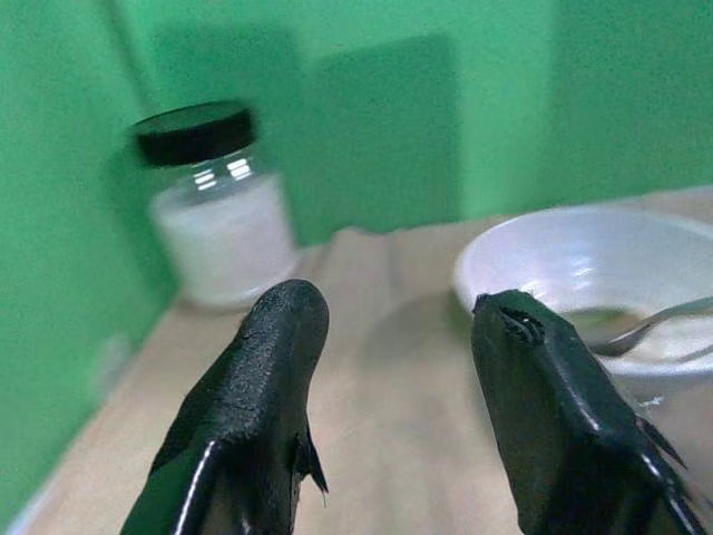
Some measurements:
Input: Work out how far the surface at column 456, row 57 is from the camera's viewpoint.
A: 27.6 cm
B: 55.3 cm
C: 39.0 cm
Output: C: 39.0 cm
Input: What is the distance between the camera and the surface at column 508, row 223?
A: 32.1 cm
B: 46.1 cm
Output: A: 32.1 cm
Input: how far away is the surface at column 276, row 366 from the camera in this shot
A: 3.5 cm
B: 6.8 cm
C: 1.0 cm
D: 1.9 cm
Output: B: 6.8 cm
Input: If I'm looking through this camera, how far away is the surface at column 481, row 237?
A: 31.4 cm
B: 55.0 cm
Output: A: 31.4 cm
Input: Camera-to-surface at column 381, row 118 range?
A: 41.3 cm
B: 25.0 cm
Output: A: 41.3 cm
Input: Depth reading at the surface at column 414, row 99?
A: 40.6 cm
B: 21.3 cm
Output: A: 40.6 cm
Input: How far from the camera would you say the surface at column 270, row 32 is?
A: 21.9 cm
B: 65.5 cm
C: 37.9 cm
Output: C: 37.9 cm
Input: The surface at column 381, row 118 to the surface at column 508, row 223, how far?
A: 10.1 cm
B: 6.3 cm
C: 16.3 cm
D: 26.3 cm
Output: C: 16.3 cm
